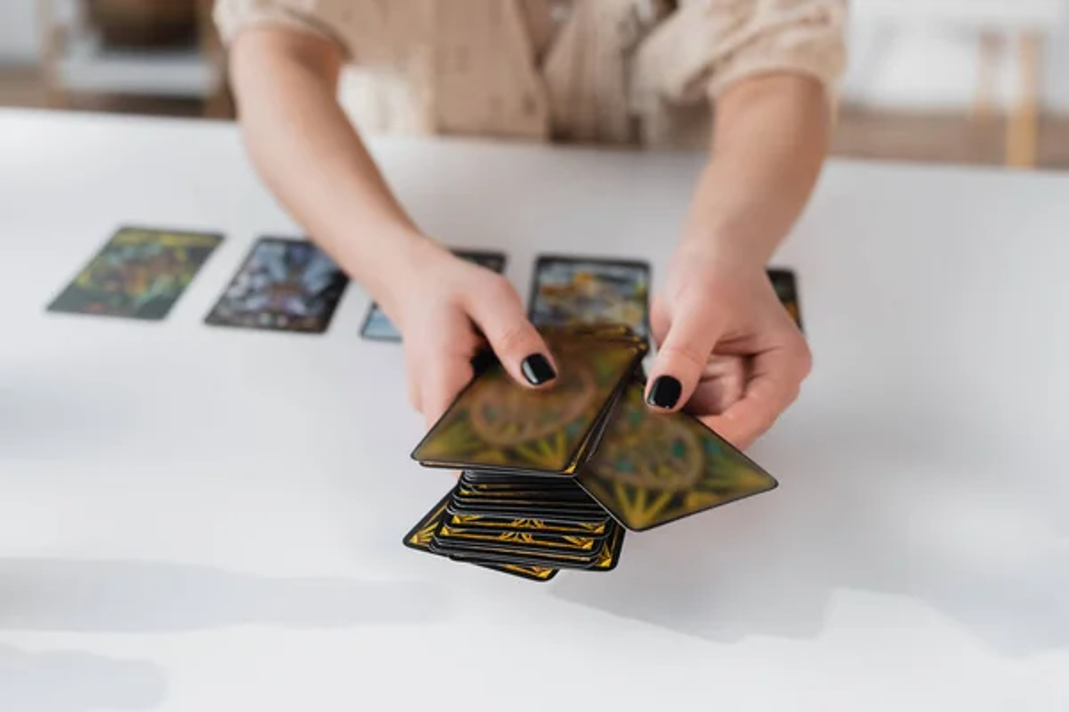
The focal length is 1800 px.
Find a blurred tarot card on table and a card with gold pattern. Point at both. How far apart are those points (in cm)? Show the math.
Blurred tarot card on table: at (138, 275), depth ≈ 94.8 cm
Card with gold pattern: at (531, 412), depth ≈ 77.7 cm
Gap in the image plane ≈ 21.8 cm
Depth gap = 94.8 - 77.7 = 17.1 cm
Straight-line distance = √(gap in the image plane² + depth gap²) = √(21.8² + 17.1²) = 27.7 cm
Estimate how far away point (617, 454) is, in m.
0.76
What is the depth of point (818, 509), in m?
0.80
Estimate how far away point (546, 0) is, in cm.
105.4
